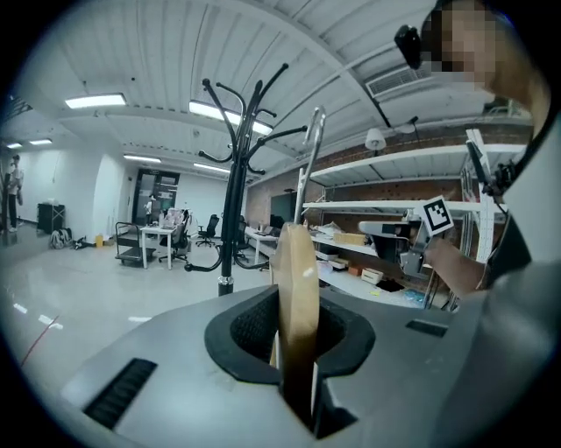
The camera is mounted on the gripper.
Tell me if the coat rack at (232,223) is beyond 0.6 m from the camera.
nope

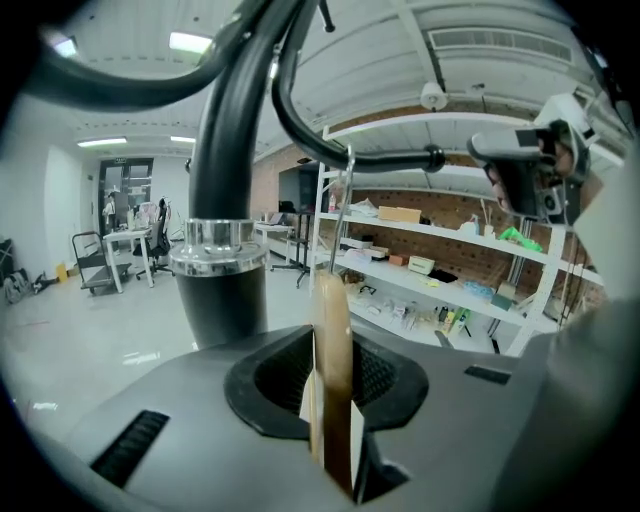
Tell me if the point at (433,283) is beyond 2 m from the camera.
nope

